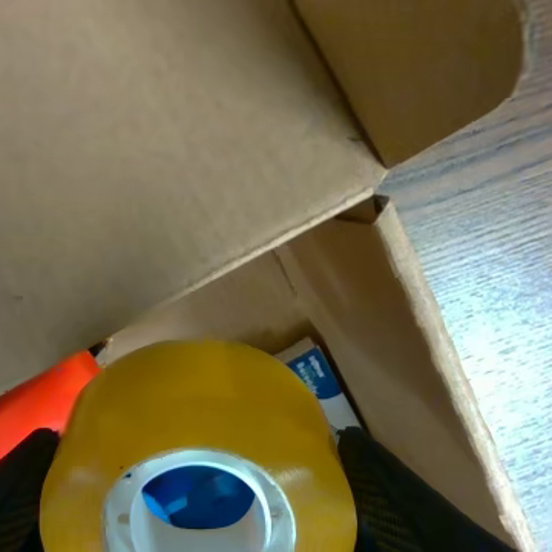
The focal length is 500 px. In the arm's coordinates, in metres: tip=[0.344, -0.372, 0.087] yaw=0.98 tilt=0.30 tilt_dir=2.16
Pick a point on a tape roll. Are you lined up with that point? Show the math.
Tape roll: at (195, 399)
Going straight down, the gripper lands at: (200, 453)
Offset right in the picture: about -0.003 m
Offset up in the picture: about 0.019 m
Picture right, in the arm's axes = (cos(yaw), sin(yaw)) = (cos(0.98), sin(0.98)) = (0.557, 0.830)
Picture up, in the arm's axes = (-sin(yaw), cos(yaw)) = (-0.830, 0.557)
Move = offset right * picture right + offset up * picture up = -0.003 * (0.557, 0.830) + 0.019 * (-0.830, 0.557) = (-0.017, 0.008) m
Goal = tip + move = (0.344, -0.372) + (-0.017, 0.008) = (0.327, -0.364) m
Length of the move = sqrt((-0.017)^2 + 0.008^2) = 0.019 m
Lined up (within 0.02 m)? 0.019 < 0.02, so yes
